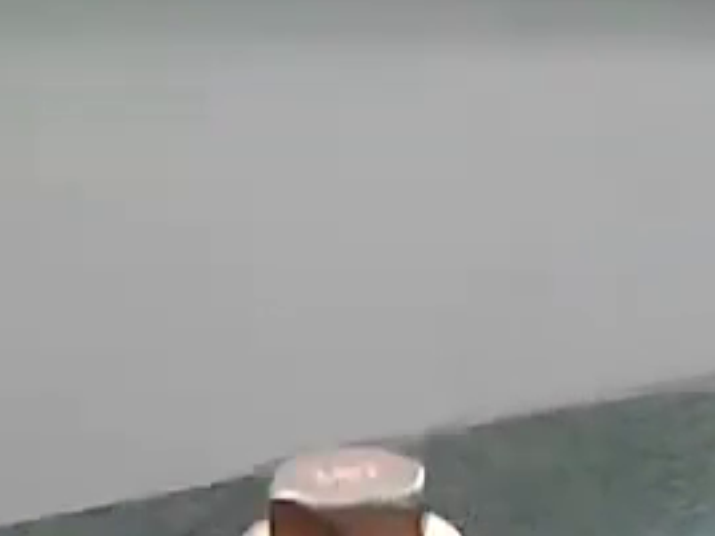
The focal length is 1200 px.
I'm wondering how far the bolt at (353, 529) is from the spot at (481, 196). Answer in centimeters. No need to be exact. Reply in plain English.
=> It comes to 45 cm.
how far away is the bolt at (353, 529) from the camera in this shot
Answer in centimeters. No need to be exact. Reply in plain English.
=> It's roughly 11 cm from the lens.
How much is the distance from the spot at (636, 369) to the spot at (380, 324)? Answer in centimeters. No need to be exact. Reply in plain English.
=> ~19 cm
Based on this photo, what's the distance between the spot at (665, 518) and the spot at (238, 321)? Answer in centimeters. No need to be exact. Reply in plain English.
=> Approximately 23 cm.
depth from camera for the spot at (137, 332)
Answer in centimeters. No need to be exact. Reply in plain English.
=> Roughly 48 cm.
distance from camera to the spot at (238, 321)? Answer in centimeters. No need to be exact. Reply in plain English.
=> Close to 51 cm.
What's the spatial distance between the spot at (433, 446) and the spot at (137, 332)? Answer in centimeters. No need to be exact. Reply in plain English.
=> roughly 18 cm
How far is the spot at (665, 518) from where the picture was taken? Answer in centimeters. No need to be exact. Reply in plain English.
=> 56 cm.
